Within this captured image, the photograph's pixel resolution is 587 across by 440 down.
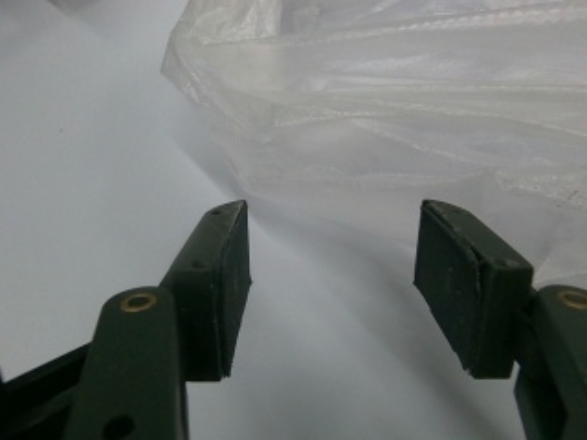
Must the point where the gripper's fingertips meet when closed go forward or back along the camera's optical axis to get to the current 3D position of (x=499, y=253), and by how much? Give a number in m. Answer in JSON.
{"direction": "back", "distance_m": 0.042}

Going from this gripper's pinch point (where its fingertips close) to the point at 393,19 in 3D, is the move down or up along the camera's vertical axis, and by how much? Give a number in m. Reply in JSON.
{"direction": "up", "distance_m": 0.103}

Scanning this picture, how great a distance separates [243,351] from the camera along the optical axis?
134 mm

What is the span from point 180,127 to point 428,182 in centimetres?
12.1

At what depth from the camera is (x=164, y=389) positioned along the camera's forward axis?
0.171ft

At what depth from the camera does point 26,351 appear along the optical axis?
0.157 metres

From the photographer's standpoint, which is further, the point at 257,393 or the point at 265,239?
the point at 265,239

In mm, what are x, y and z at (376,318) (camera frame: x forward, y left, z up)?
(127, -27, -32)

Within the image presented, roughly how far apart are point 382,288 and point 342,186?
43mm

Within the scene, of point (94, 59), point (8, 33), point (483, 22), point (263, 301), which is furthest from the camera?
point (8, 33)

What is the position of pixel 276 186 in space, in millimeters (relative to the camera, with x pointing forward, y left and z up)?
(161, 7, 14)

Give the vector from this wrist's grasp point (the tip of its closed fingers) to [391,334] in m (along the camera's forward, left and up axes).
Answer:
(0.012, -0.017, -0.030)

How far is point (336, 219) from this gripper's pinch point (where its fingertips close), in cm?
3.7

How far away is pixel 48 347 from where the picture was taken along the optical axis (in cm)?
15.5

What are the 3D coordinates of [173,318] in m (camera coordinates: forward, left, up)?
(0.065, 0.019, -0.016)

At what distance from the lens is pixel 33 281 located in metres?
0.174

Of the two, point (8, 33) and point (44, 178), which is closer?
point (44, 178)

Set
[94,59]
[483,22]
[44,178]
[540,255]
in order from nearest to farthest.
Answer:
[540,255] → [483,22] → [44,178] → [94,59]

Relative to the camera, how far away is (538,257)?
117mm

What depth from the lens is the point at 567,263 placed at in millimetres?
117

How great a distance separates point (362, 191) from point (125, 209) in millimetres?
105

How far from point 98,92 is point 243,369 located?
182 millimetres

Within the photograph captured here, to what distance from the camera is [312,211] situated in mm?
153

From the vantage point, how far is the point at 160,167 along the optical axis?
0.187m

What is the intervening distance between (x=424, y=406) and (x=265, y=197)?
0.308ft

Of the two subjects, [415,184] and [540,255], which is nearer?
[540,255]

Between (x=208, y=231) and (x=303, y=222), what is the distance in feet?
0.225
